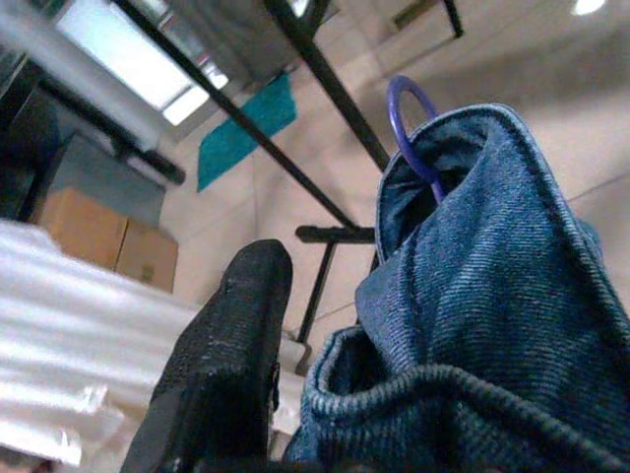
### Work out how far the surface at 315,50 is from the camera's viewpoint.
564 millimeters

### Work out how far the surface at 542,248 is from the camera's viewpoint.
77 millimeters

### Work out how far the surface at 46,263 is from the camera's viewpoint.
471 millimeters

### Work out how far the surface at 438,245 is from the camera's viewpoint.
93 millimeters

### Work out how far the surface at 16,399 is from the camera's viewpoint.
333 millimeters

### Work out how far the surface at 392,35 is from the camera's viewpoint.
1225 millimeters

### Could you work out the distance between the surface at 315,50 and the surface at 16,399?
524 millimeters

